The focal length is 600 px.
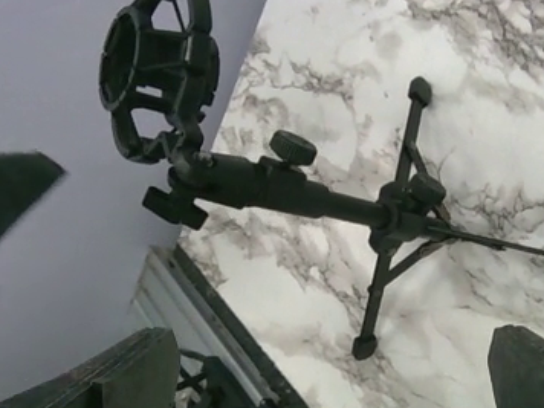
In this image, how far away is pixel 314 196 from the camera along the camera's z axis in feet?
0.944

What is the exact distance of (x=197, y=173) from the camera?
26.1 centimetres

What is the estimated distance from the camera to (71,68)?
0.607 metres

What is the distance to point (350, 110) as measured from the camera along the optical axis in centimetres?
48.3

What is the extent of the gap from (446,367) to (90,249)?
46.1 cm

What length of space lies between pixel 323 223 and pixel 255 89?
0.599 ft

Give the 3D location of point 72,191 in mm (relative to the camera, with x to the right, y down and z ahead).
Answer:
(-204, -11, 659)

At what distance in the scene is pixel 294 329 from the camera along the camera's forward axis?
0.493 metres

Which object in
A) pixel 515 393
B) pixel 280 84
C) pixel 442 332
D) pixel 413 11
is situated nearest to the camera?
pixel 515 393

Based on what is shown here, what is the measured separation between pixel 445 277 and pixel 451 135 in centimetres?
9.5

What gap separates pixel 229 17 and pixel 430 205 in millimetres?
402

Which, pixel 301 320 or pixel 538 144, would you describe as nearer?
pixel 538 144

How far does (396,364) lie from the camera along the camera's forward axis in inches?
15.56

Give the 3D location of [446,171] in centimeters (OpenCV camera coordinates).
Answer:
(11.6, -2.2, 39.1)

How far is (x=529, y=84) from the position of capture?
0.351m

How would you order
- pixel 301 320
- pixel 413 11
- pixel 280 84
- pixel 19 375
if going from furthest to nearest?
1. pixel 19 375
2. pixel 280 84
3. pixel 301 320
4. pixel 413 11

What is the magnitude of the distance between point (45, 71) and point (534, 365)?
0.576 meters

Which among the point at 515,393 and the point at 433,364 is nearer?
the point at 515,393

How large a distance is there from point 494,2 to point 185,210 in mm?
252

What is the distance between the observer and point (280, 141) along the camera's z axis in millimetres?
275

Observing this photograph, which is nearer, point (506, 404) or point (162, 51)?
point (506, 404)

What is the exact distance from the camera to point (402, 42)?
0.449 metres

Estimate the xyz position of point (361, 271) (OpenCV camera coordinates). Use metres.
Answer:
(0.067, 0.050, 0.440)
